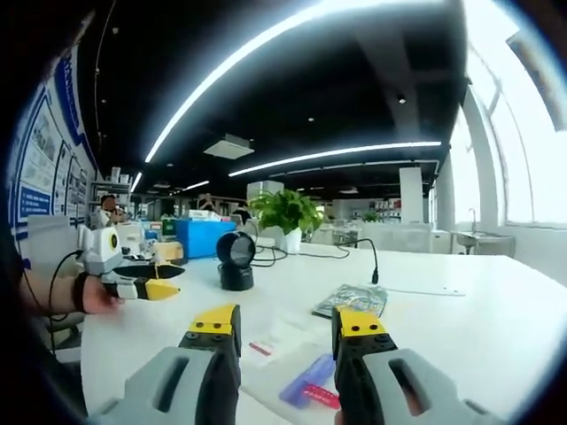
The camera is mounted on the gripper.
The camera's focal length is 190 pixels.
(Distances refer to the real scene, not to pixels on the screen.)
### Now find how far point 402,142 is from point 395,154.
A string stretched from point 395,154 to point 402,142 would measure 0.82 m.

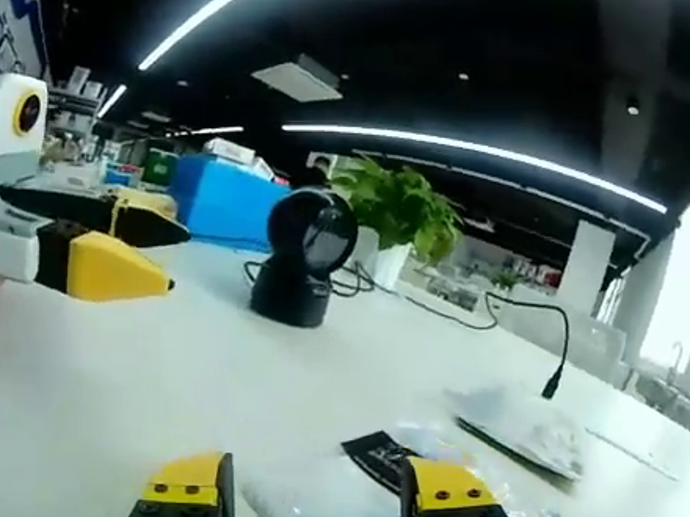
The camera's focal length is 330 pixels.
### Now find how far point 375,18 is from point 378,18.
A string stretched from point 378,18 to point 375,18 would measure 0.03 m.

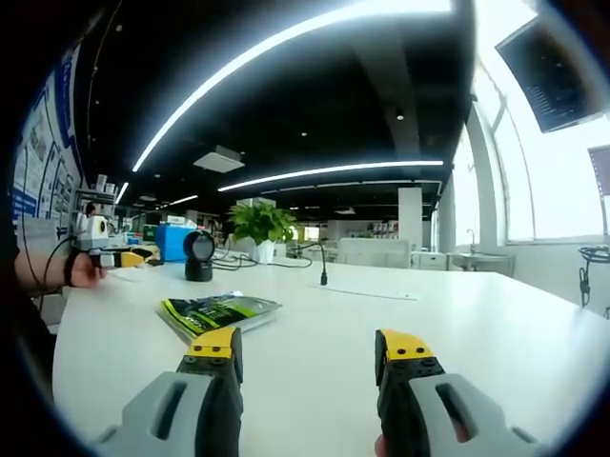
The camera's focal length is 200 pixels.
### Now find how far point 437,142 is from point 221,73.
A string stretched from point 221,73 to point 437,142 would measure 3.46 m.

